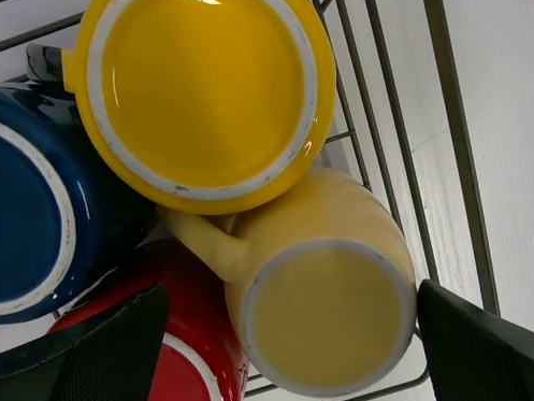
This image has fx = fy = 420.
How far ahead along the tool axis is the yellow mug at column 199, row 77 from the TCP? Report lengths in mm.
38 mm.
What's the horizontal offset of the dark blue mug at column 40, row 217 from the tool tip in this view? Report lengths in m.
0.081 m left.
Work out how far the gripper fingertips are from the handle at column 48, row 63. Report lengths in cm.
11.6 cm.
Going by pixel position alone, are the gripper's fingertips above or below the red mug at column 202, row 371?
Above.
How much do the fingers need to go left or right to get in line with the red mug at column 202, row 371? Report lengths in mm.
32 mm left.
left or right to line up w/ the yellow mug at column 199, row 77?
Left.
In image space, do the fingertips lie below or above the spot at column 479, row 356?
Above.
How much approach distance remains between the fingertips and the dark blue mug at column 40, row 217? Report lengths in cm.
1.1 cm.
